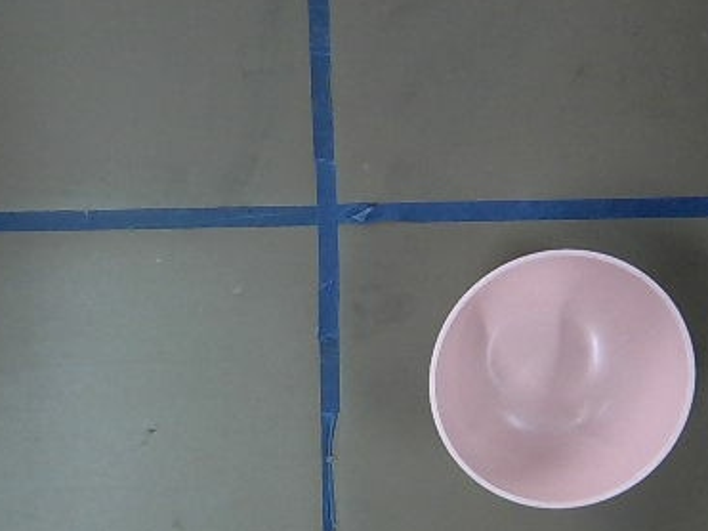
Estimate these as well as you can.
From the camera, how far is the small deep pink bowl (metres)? 0.446 metres.
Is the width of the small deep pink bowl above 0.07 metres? Yes.
